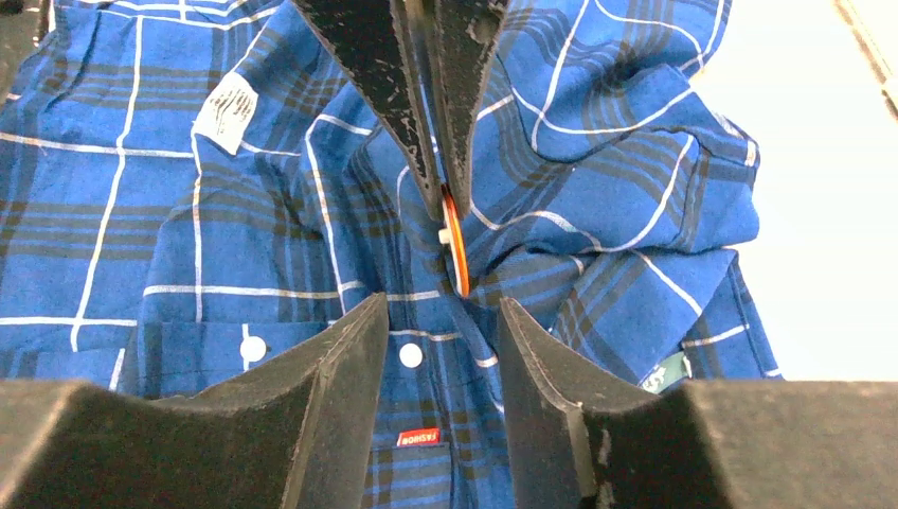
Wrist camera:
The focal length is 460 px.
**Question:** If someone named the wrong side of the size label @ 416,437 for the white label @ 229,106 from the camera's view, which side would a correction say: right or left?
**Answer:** left

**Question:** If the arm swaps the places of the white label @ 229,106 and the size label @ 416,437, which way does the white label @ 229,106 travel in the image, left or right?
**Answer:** right

